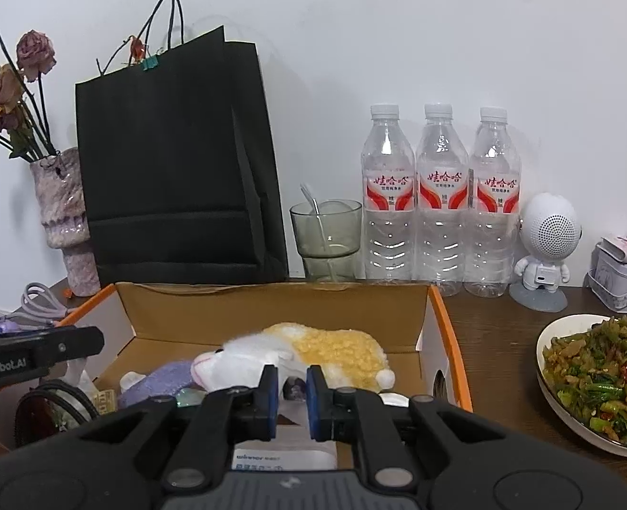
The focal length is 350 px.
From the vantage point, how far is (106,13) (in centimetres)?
41.6

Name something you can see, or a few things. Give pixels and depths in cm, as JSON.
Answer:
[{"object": "brown wooden table", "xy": [499, 342], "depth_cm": 32.0}, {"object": "lilac cloth", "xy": [161, 377], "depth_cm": 23.6}, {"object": "white printed packet", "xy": [285, 458], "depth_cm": 16.3}]

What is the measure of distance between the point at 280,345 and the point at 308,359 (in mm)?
39

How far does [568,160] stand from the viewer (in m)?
0.363

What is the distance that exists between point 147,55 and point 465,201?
48.2cm

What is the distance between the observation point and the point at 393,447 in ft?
0.208

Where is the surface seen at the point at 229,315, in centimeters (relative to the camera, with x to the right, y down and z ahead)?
(-8.1, 5.7, 32.9)

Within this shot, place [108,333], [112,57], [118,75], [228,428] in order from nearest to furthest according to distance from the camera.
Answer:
[228,428]
[108,333]
[118,75]
[112,57]

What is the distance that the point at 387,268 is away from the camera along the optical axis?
0.427 metres

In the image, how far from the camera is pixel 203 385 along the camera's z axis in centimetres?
19.8

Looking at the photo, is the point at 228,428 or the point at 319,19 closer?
the point at 228,428

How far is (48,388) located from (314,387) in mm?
192

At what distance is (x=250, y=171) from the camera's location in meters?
0.368

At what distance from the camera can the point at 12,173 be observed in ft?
1.957

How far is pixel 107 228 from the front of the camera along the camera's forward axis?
1.376ft

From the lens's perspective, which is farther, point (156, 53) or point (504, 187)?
point (156, 53)

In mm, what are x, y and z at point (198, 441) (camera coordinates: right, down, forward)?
(-24, 38, 63)

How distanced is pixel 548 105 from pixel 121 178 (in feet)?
1.799
